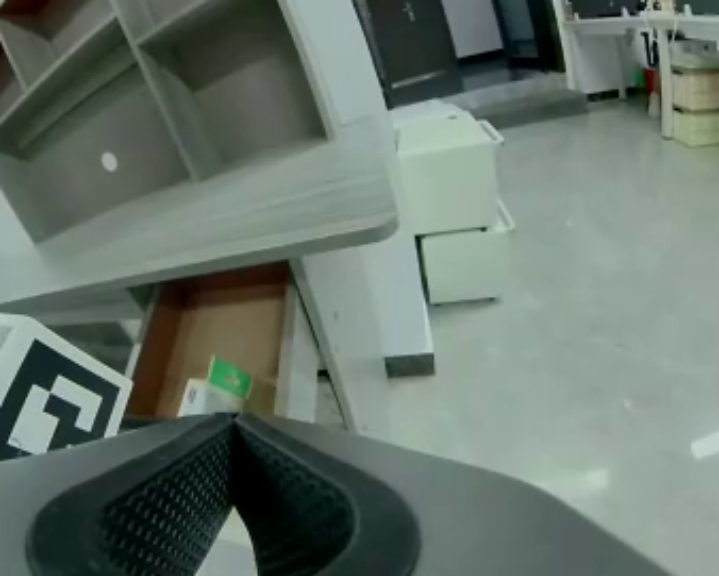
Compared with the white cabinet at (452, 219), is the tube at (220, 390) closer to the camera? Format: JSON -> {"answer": true}
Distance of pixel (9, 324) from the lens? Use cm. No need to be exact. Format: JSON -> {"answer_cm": 8}
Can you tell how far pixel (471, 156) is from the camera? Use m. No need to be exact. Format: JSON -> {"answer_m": 0.83}
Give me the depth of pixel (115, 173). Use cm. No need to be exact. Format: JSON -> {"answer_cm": 59}
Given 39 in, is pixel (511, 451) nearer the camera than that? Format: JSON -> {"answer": true}
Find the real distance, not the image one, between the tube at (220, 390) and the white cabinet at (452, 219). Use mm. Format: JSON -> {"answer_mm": 841}
